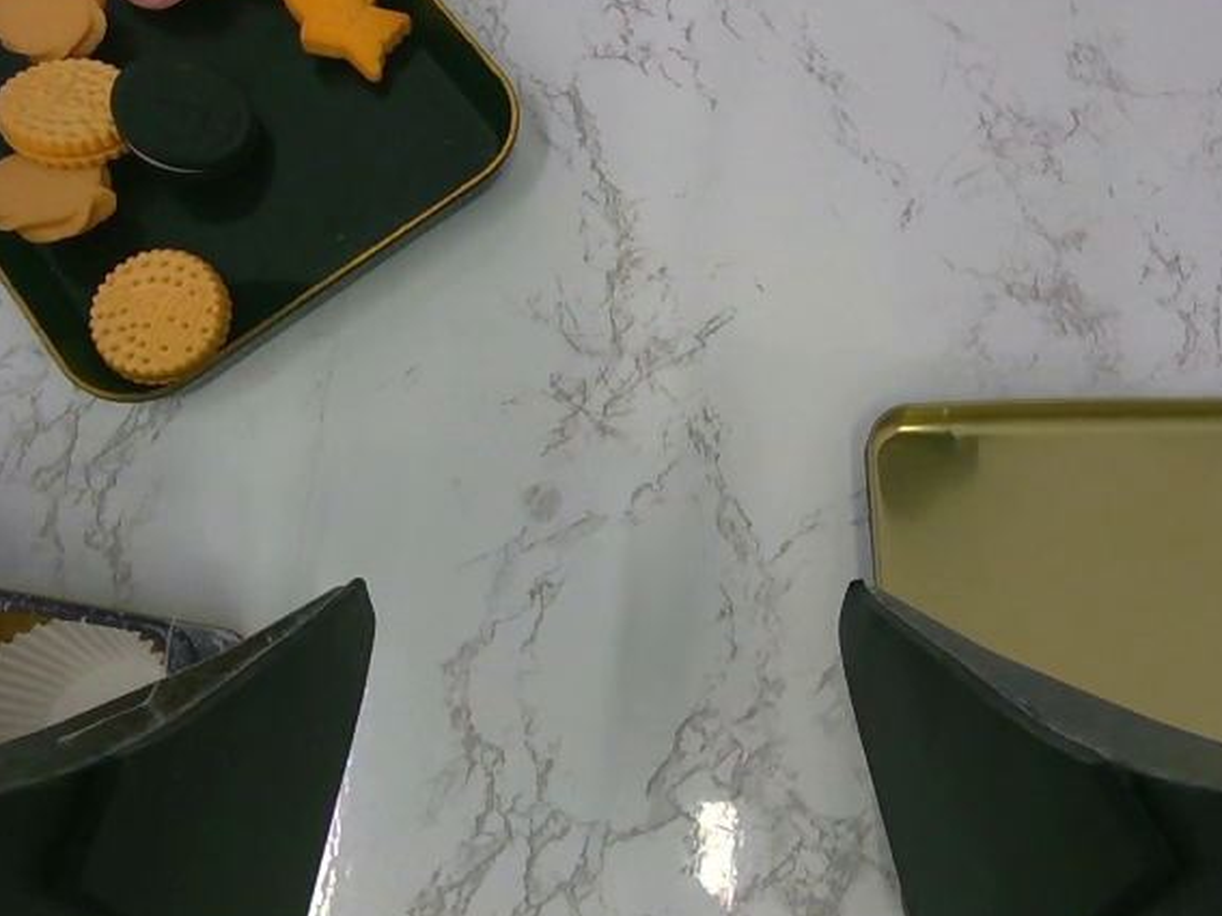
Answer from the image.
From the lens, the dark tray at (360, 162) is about thirty-one centimetres away.
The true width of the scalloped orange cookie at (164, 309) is five centimetres.
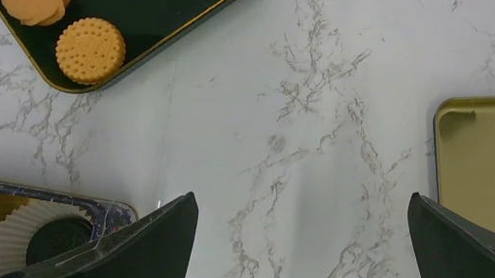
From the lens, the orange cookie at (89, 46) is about twenty-seven centimetres away.
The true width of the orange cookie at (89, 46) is five centimetres.
